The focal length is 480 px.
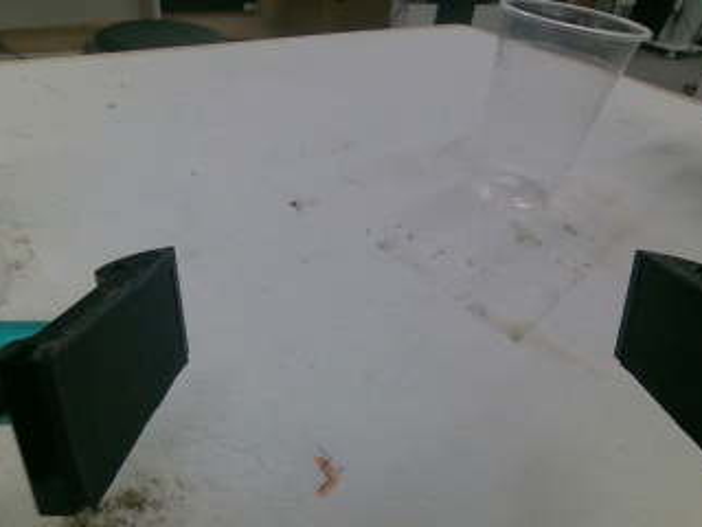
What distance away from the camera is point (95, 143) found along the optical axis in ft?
0.84

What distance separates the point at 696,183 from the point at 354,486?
13.54 inches

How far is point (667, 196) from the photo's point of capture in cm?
30.8

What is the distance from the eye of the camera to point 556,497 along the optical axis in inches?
5.11

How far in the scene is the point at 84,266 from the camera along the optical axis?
0.18 meters

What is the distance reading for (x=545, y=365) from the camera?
170mm

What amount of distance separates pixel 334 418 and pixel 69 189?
0.17m

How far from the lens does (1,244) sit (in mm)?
167

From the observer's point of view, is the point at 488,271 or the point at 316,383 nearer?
the point at 316,383

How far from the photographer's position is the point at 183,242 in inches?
7.78

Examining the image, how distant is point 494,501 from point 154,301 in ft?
0.34

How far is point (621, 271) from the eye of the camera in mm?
227

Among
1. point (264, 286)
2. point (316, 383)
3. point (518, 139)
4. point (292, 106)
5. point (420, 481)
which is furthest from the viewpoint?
point (292, 106)

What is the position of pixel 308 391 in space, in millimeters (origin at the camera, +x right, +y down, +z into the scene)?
(-13, 40, 147)

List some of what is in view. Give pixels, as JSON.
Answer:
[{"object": "clear cup", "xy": [556, 104]}]

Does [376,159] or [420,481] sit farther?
[376,159]

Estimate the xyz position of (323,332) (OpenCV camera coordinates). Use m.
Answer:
(-0.010, 0.024, 0.168)

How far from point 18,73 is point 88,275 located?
23.3 cm
